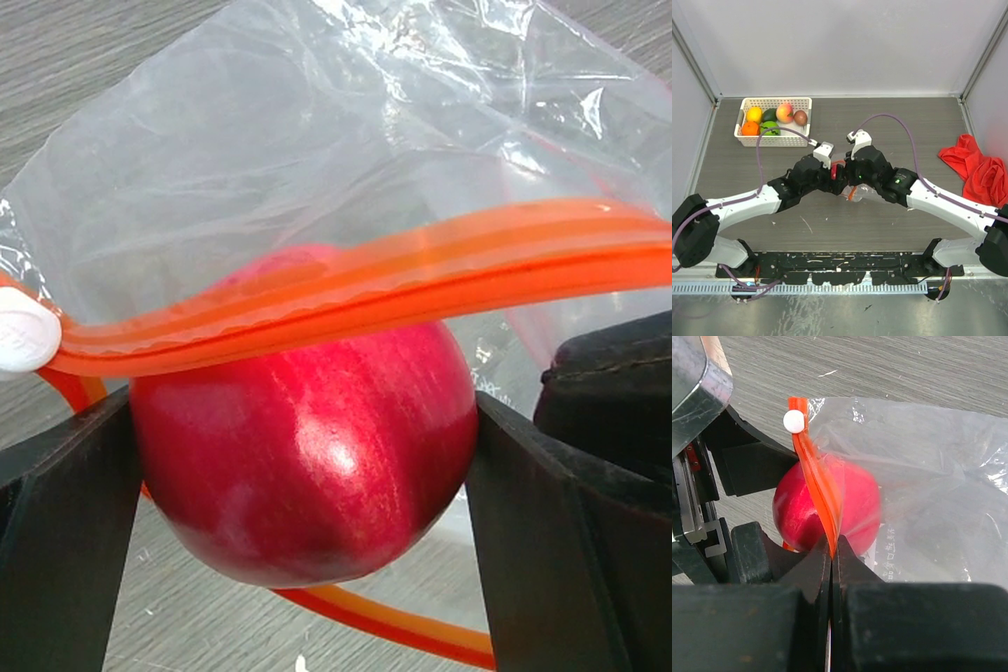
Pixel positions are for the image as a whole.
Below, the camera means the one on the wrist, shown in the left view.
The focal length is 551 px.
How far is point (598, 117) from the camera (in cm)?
32.1
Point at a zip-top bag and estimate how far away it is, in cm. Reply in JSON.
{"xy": [280, 154], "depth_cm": 26.6}
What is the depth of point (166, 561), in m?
0.230
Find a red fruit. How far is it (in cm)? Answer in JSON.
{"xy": [309, 448], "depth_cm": 9.6}
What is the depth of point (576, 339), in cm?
9.0
